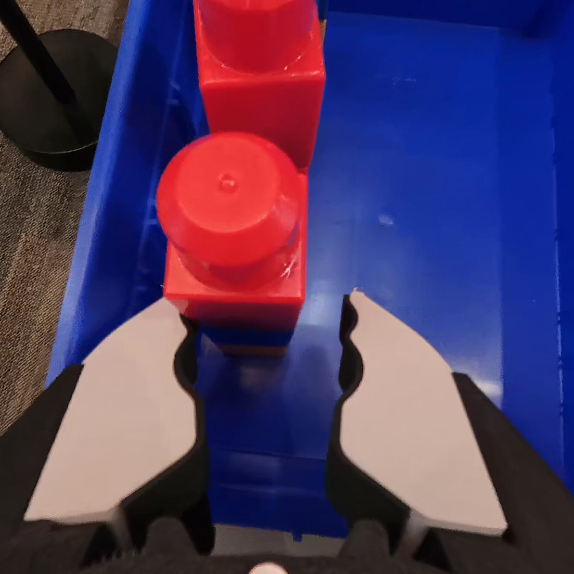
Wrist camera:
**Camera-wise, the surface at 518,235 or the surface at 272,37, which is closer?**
The surface at 272,37.

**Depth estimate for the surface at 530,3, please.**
243 millimeters.

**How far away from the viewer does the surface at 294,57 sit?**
99 millimeters.

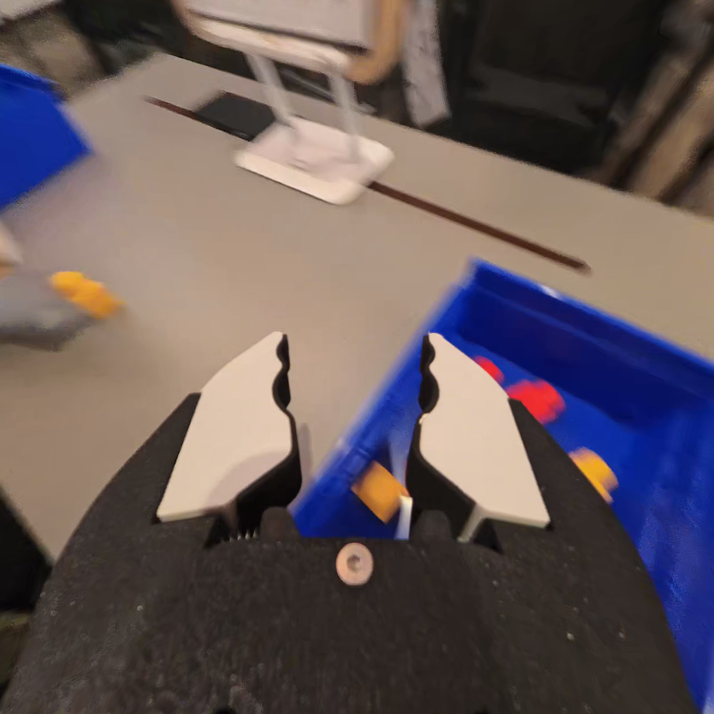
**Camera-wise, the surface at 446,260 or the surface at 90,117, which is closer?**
The surface at 446,260.

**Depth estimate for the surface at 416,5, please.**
1281 millimeters.

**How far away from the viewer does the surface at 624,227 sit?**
409 millimeters.

